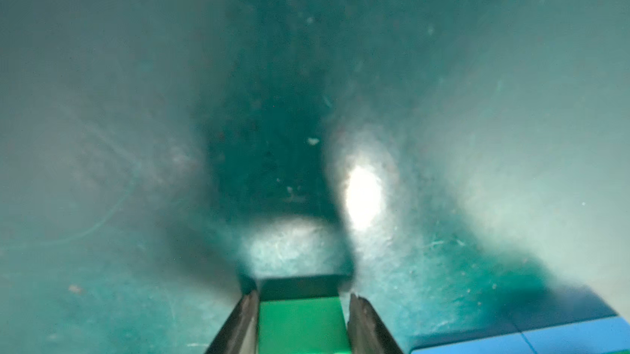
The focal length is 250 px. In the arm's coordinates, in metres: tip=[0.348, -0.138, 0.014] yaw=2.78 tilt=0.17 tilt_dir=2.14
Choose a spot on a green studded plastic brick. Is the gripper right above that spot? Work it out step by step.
Green studded plastic brick: at (305, 352)
Going straight down, the gripper lands at: (306, 313)
Error right in the picture ≈ -0.003 m
Error up in the picture ≈ 0.007 m, after correcting for the viewing angle (in raw pixels, the point is below the landing spot)
Picture right, in the arm's axes = (cos(yaw), sin(yaw)) = (cos(2.78), sin(2.78)) = (-0.935, 0.354)
Picture up, in the arm's axes = (-sin(yaw), cos(yaw)) = (-0.354, -0.935)
Move = error right × picture right + error up × picture up = -0.003 × (-0.935, 0.354) + 0.007 × (-0.354, -0.935) = (0.000, -0.008) m
Goal = tip + move = (0.348, -0.138) + (0.000, -0.008) = (0.348, -0.146) m
Length of the move = √(0.000² + (-0.008)²) = 0.008 m
Lined up (within 0.02 m)? 0.008 < 0.02, so yes
